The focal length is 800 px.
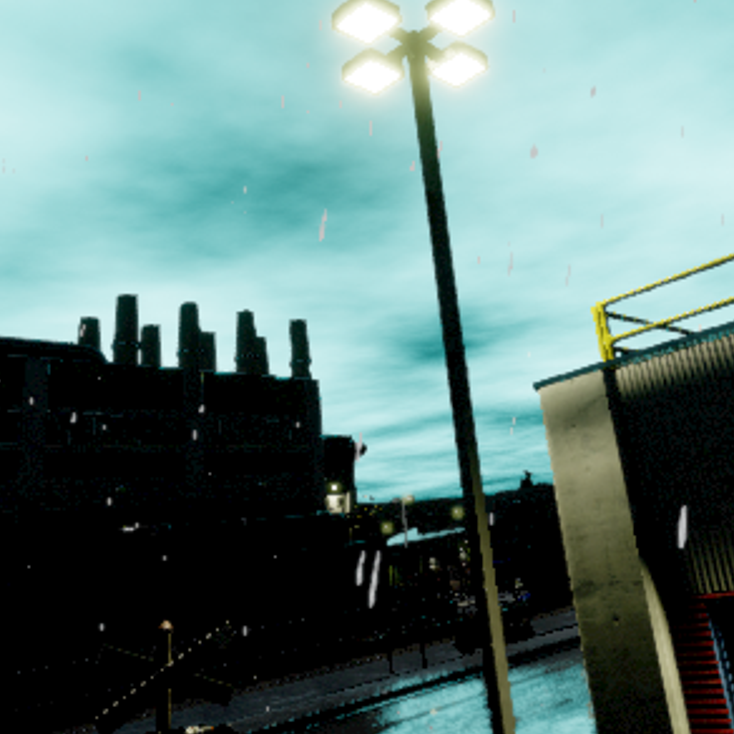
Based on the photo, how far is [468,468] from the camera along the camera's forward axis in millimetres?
9300

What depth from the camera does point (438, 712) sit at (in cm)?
2239

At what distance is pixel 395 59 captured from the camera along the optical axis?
11.0 meters

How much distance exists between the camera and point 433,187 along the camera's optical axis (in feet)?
33.1

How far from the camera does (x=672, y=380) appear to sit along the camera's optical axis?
8.45m

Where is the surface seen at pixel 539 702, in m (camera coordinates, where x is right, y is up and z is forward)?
(4.53, -8.01, 21.13)

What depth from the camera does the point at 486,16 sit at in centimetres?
1009

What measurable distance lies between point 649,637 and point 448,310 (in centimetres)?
410

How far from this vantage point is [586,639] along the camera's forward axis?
29.2 feet

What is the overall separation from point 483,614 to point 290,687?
1050 inches

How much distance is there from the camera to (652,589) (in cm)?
838

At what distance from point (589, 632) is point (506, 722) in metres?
1.21

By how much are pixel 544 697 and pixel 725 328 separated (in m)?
16.4

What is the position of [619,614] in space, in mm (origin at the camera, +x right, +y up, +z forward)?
(2721, -2490, 8609)

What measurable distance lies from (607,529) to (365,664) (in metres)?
30.1

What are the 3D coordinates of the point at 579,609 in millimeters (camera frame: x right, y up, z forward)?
(2395, -2524, 8990)

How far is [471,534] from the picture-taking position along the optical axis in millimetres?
9207
